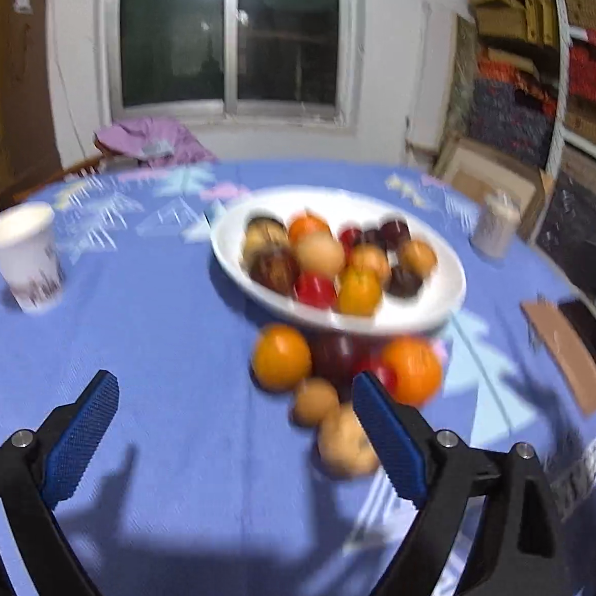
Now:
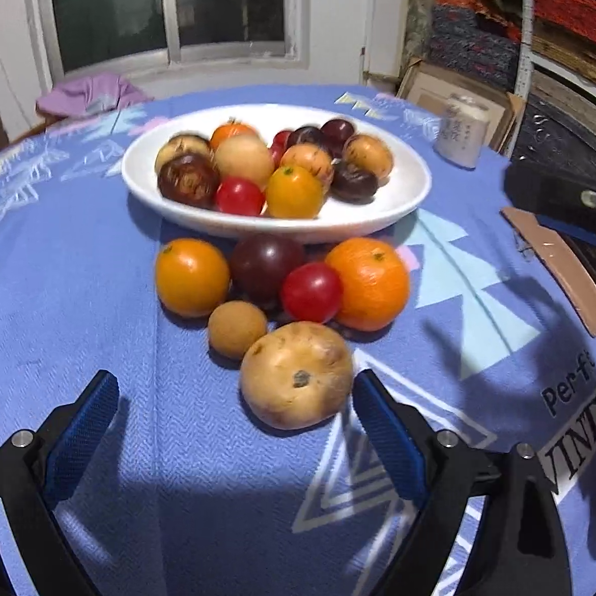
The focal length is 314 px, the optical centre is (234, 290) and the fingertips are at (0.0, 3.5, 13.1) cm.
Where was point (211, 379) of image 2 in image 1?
[293, 438]
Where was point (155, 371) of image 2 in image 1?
[246, 429]
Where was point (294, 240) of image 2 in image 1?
[360, 336]
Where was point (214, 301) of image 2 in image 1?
[297, 379]
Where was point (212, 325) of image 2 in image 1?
[299, 399]
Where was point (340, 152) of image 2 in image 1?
[394, 250]
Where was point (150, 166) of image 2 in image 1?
[236, 245]
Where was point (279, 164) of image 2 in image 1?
[349, 263]
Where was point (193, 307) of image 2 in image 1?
[283, 384]
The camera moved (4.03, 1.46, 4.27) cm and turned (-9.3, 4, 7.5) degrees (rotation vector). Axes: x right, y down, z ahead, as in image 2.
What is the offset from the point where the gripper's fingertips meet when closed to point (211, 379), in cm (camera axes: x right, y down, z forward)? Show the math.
Same point in image 1: (293, 438)
Lens distortion: too large to triangulate
Depth: about 14.1 cm
Right of the camera = (x - centre x) * depth / focal length = (211 - 234) * 14.1 / 314 = -1.0 cm
Down from the camera = (y - centre y) * depth / focal length = (379 - 290) * 14.1 / 314 = 4.0 cm
Offset = (right, down, depth) - fingertips = (-1.0, 4.0, 14.1) - (0.0, 3.5, 13.1) = (-1.0, 0.5, 1.0) cm
Between the fingers? maybe
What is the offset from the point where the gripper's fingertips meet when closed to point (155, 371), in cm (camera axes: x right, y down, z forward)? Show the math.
Same point in image 1: (246, 429)
Lens distortion: too large to triangulate
Depth: about 14.4 cm
Right of the camera: about -3.8 cm
Down from the camera: about 3.9 cm
Offset = (right, down, depth) - fingertips = (-3.8, 3.9, 14.4) - (0.0, 3.5, 13.1) = (-3.8, 0.4, 1.3) cm
Between the fingers? maybe
